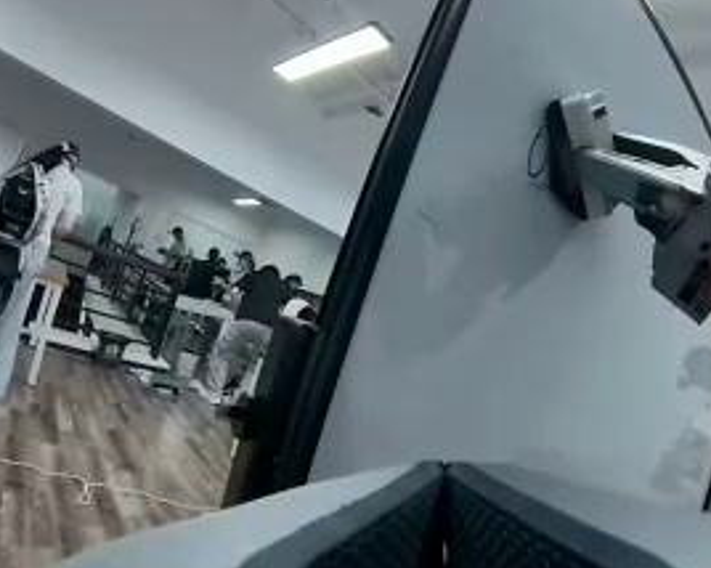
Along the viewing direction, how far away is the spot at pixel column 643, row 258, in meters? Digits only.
0.450

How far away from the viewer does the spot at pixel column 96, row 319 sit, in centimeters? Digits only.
408.6

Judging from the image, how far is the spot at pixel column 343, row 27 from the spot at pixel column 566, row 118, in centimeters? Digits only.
400.1

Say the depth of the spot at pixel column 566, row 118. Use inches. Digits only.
11.6

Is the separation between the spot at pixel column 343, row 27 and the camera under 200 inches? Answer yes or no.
Yes.

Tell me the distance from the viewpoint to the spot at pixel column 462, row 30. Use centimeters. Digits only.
26.4

